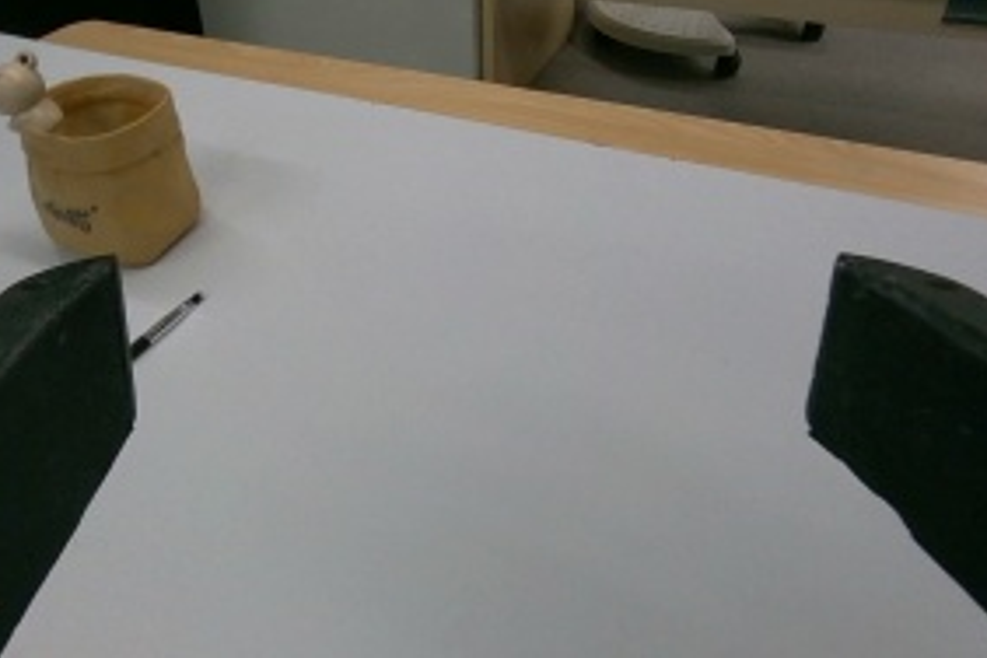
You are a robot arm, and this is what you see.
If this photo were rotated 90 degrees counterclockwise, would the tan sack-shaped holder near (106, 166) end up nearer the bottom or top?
bottom
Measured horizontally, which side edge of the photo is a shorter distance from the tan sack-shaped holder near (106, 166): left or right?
left
